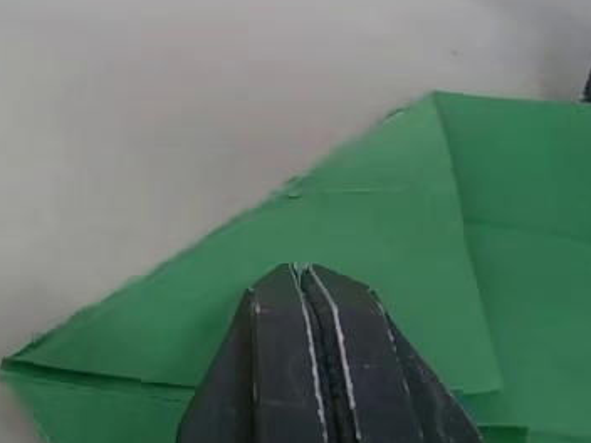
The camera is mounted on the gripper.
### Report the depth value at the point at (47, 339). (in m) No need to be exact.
0.10 meters.

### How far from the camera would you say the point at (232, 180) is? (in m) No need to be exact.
0.13 meters.

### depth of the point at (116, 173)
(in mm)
123 millimeters.

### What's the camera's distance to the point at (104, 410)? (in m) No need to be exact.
0.09 meters.

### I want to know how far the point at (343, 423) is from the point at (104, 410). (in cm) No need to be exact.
4 centimeters.

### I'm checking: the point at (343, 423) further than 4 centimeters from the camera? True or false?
True.

